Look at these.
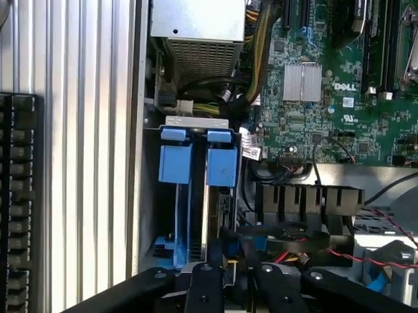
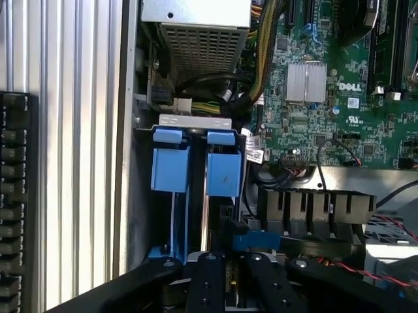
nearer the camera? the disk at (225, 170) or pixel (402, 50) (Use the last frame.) disk at (225, 170)
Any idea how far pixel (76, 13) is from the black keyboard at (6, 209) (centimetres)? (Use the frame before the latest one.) 25.3
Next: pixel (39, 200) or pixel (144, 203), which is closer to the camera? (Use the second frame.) pixel (144, 203)
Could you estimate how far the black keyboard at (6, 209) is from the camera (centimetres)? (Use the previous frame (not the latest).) 32.8
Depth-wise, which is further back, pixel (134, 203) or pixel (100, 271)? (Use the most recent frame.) pixel (100, 271)
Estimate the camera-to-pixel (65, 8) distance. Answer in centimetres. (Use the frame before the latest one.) 35.3
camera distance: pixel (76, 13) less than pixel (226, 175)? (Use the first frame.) no
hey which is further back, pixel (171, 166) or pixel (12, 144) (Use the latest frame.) pixel (12, 144)
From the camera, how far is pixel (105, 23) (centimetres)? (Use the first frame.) 35.6
